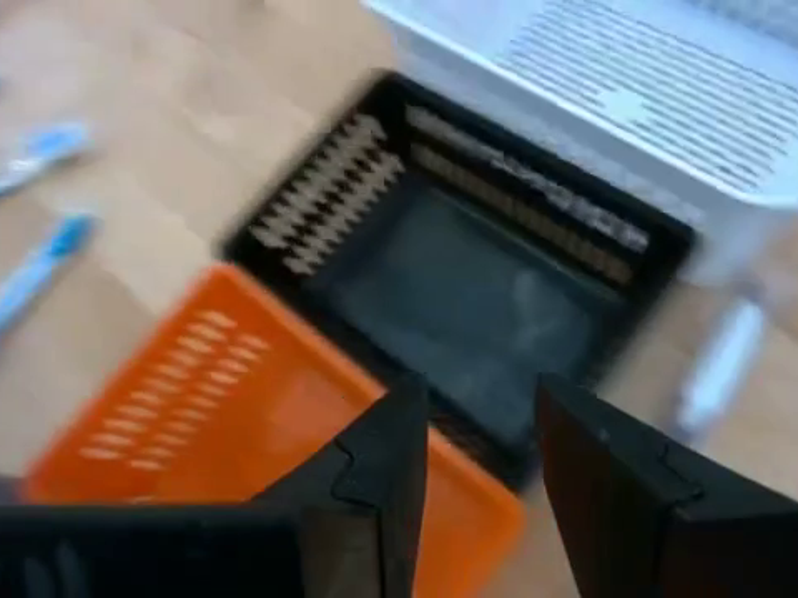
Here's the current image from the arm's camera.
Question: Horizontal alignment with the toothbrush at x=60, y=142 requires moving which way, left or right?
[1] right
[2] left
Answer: [2] left

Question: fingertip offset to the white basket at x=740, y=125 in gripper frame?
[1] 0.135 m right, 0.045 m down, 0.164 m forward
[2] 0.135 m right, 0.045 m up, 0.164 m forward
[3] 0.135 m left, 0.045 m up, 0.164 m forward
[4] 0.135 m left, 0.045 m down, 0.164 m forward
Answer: [2] 0.135 m right, 0.045 m up, 0.164 m forward

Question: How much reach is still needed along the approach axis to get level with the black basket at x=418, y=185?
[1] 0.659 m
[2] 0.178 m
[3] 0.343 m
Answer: [2] 0.178 m

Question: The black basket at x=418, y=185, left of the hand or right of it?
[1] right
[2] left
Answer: [2] left

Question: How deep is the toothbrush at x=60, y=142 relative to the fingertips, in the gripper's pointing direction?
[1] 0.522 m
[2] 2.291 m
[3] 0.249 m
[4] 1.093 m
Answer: [3] 0.249 m

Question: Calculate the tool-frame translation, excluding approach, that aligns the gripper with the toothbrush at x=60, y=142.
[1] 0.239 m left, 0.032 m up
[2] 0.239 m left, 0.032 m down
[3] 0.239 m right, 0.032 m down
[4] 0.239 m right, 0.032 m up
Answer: [1] 0.239 m left, 0.032 m up

